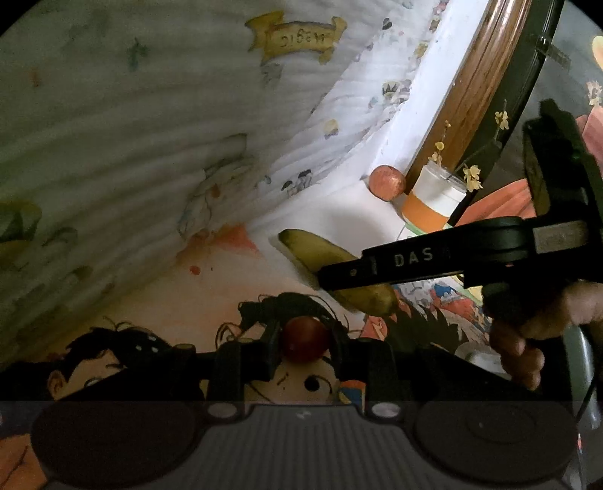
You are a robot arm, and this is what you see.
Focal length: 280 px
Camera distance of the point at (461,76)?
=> 36.2 cm
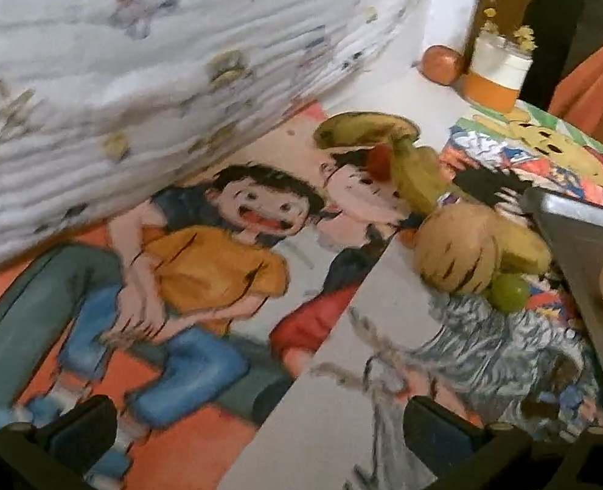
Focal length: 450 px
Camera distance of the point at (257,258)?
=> 25.1 cm
